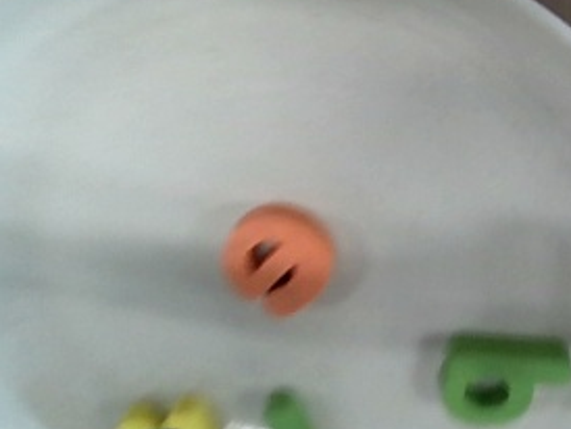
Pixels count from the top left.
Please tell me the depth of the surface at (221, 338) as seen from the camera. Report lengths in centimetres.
Roughly 22.2 centimetres from the viewpoint.
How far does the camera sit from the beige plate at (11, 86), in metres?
I'd estimate 0.189 metres.
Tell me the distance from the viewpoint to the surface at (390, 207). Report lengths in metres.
0.195 metres.
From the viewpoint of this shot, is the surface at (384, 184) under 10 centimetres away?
No
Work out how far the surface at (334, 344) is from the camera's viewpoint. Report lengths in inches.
Depth: 8.5 inches.
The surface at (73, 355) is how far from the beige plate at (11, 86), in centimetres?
About 7.8 centimetres, straight-line.
